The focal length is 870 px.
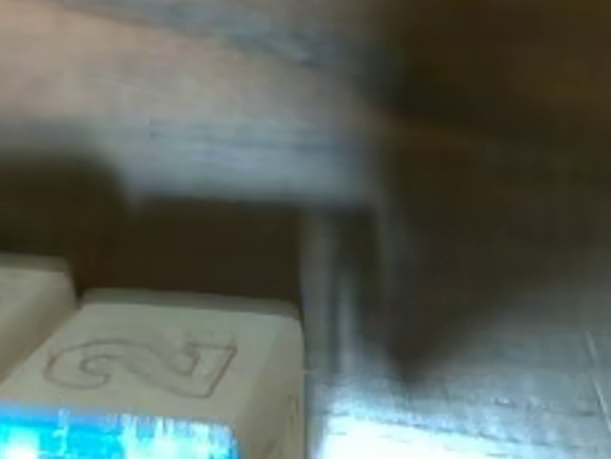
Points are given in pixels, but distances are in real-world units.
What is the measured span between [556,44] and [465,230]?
23 millimetres

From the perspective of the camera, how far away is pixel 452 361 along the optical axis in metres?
0.106

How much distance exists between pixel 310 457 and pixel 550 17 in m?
0.063

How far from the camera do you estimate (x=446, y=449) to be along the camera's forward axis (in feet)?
0.363

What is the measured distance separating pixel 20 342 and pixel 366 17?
0.054 metres

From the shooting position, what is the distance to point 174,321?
10.6cm

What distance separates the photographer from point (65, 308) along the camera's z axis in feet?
0.362

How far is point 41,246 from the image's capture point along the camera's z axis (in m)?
0.113

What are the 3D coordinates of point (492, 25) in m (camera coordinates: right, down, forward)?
(0.020, -0.022, 0.094)

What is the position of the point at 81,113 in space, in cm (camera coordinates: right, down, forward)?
(-2.7, -1.4, 10.6)

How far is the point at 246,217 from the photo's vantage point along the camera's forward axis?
0.347ft

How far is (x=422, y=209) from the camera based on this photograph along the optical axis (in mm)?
101

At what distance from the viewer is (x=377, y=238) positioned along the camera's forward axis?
0.339 feet

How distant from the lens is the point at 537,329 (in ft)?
0.338

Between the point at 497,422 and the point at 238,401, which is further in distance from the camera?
the point at 497,422

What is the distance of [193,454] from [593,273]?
0.164 ft

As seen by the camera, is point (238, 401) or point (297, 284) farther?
point (297, 284)

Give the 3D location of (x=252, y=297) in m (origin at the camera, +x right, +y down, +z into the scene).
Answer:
(-0.007, 0.009, 0.109)

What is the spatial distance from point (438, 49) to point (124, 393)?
0.163ft
